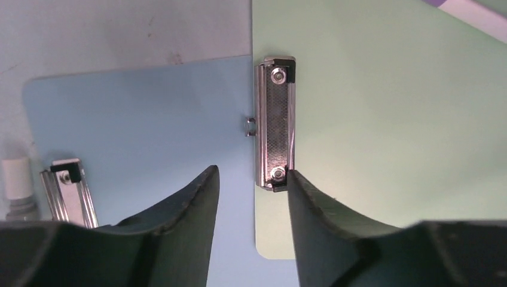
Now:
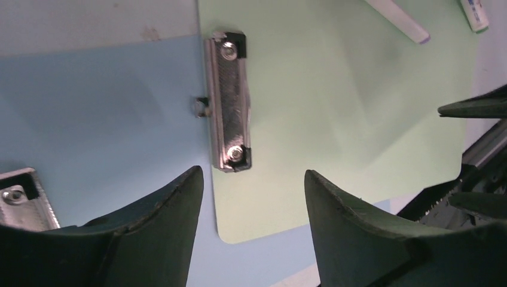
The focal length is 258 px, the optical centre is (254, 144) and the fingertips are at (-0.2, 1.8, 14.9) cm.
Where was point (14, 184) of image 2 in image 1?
[64, 169]
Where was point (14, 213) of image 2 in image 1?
[64, 190]
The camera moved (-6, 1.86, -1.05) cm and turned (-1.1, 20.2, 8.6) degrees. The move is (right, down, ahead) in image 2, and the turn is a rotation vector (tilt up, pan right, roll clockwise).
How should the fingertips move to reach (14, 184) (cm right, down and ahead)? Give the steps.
Same point in image 1: (64, 169)
Lens distortion: small
Without the rotation = (64, 169) rotated by (1.1, -20.2, -8.6) degrees = (-125, 224)
Disparity in x = -125 − 14 = -139 px
Pixels from centre = -125 − 254 = -379 px
Depth = (focal length × move right − pixels from centre × move ahead) ÷ disparity = (258 × (-6) − (-379) × (-1.05)) ÷ (-139) = (-1548 − 397.95) ÷ (-139) = -1945.95 ÷ (-139) = 14.0 cm
Right of the camera ≈ -13.2 cm
Down from the camera ≈ 2.2 cm
From the fingertips = (right, down, depth) − fingertips = (-13.2, 2.2, 14.0) − (-0.2, 1.8, 14.9) = (-13.0, 0.4, -0.9) cm
Is that point where the fingertips would close? no
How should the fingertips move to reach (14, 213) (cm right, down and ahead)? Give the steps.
Same point in image 1: (64, 190)
Lens distortion: small
Without the rotation = (64, 190) rotated by (1.1, -20.2, -8.6) degrees = (-119, 253)
Disparity in x = -119 − 14 = -133 px
Pixels from centre = -119 − 254 = -373 px
Depth = (focal length × move right − pixels from centre × move ahead) ÷ disparity = (258 × (-6) − (-373) × (-1.05)) ÷ (-133) = (-1548 − 391.65) ÷ (-133) = -1939.65 ÷ (-133) = 14.6 cm
Right of the camera ≈ -13.8 cm
Down from the camera ≈ 4.0 cm
From the fingertips = (right, down, depth) − fingertips = (-13.8, 4.0, 14.6) − (-0.2, 1.8, 14.9) = (-13.6, 2.2, -0.3) cm
Is that point where the fingertips would close? no
